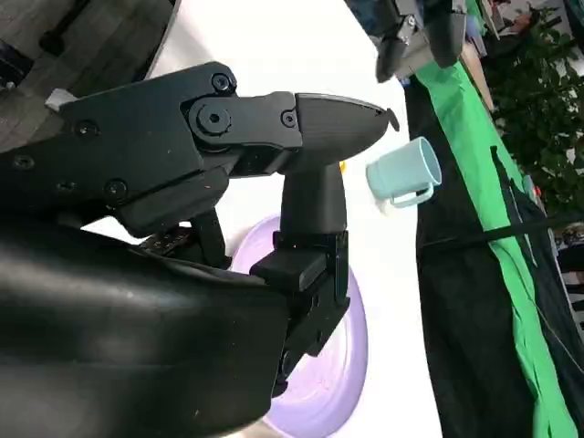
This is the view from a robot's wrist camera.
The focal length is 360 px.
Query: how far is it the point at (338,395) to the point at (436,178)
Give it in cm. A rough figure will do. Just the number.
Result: 33
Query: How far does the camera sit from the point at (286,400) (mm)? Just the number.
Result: 269
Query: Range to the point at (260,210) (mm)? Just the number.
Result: 328
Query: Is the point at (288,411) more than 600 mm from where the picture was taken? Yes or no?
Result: no
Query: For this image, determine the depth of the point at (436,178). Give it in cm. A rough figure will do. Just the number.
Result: 51
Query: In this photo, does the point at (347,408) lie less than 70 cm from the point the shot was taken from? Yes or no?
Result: yes
